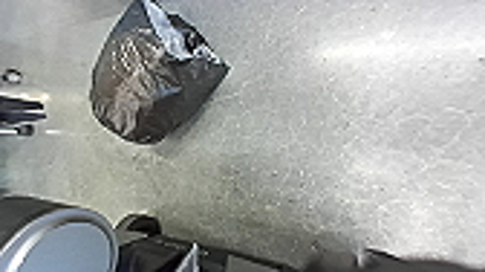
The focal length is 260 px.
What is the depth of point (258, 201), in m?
0.630
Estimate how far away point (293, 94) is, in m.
0.587
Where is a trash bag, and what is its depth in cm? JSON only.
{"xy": [160, 70], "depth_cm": 54.0}
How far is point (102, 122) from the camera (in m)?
0.639
